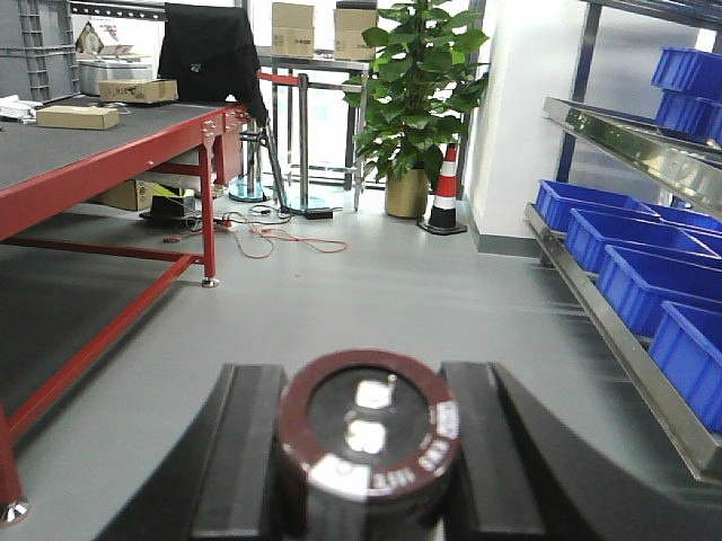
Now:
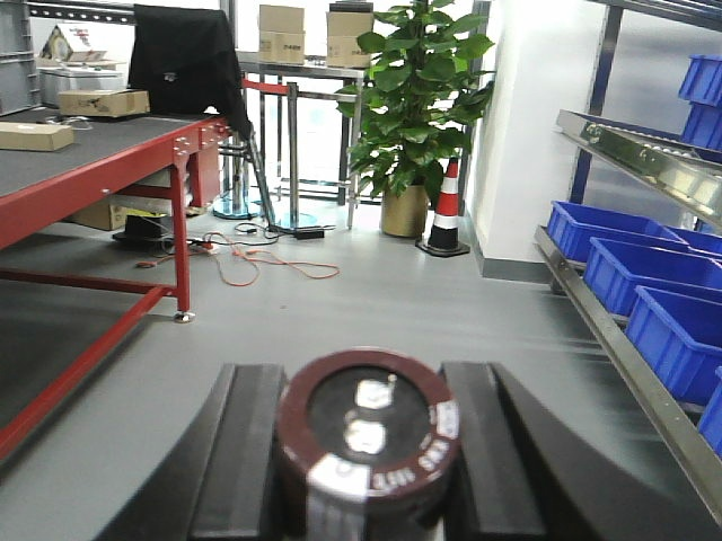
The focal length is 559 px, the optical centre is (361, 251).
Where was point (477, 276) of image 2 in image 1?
[474, 252]
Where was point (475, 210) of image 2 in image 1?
[472, 191]
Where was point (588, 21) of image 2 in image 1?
[570, 17]
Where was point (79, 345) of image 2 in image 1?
[119, 305]
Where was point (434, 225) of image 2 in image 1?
[434, 206]
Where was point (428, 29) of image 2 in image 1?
[427, 25]
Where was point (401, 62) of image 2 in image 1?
[402, 55]
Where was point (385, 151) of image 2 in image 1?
[388, 139]
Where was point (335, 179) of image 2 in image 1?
[342, 165]
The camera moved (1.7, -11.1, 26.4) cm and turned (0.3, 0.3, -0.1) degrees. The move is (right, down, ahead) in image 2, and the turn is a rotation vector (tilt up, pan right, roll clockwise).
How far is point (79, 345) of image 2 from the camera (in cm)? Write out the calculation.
In image 1: (119, 305)
Lens distortion: small
Corrected for the turn = (119, 305) rotated by (-0.3, -0.3, 0.1) degrees = (115, 308)
Disparity in y = 308 - 345 = -37 px
Pixels from centre = 308 - 251 = 57 px
Depth = (focal length · move down - pixels from centre · move ahead) / disparity = (559 · (-11.1) - 57 · 26.4) / (-37) = (-6204.9 - 1504.8) / (-37) = -7709.7 / (-37) = 208.4 cm
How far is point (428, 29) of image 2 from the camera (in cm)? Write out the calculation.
In image 1: (427, 25)
Lens distortion: small
Corrected for the turn = (427, 25) rotated by (-0.3, -0.3, 0.1) degrees = (424, 29)
Disparity in x = 424 - 428 = -4 px, too small to triangulate
Depth by eye ≈ 285.8 cm
